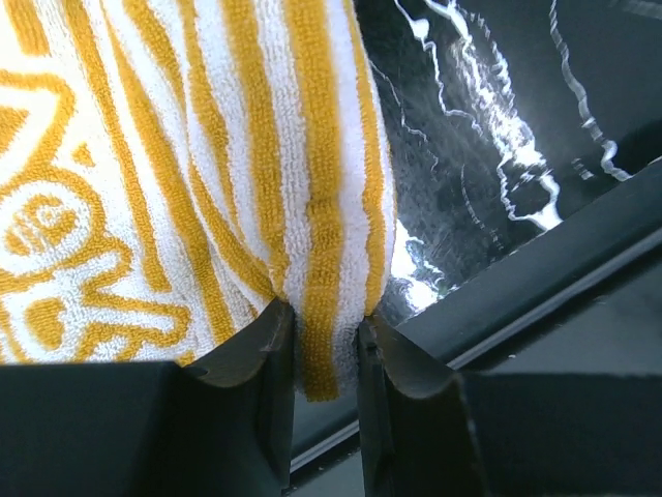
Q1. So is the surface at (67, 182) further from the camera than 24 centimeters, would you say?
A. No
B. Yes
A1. A.

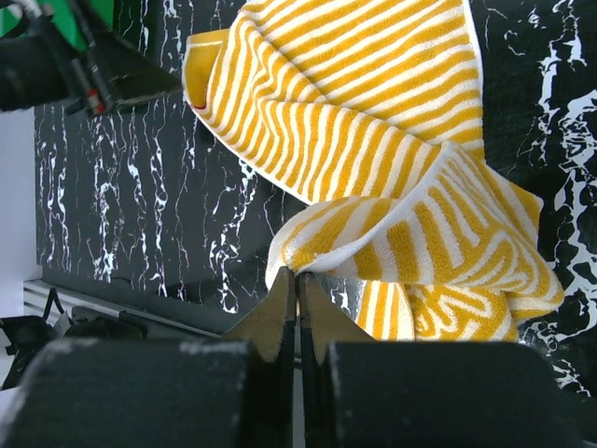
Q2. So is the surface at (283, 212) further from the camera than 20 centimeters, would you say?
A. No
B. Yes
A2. B.

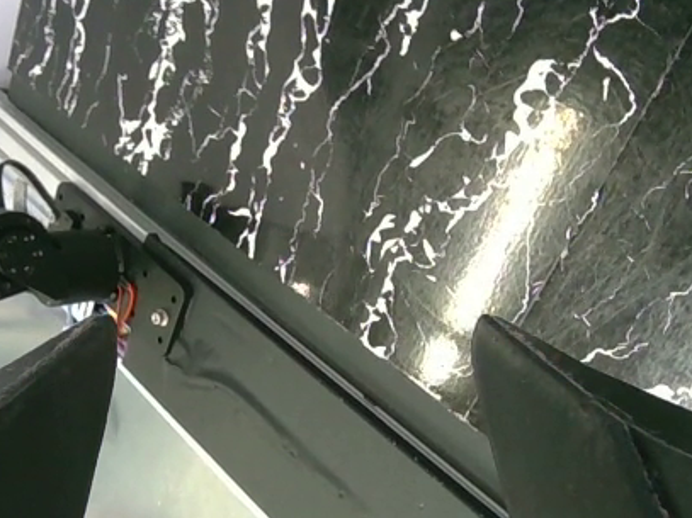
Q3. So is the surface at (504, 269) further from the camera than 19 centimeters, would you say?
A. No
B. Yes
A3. B.

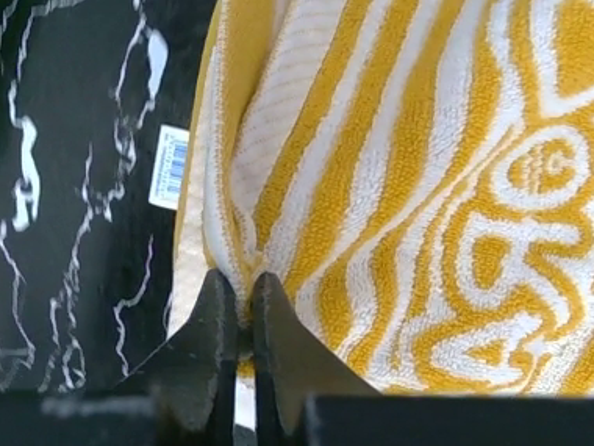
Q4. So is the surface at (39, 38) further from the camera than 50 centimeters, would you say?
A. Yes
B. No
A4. B.

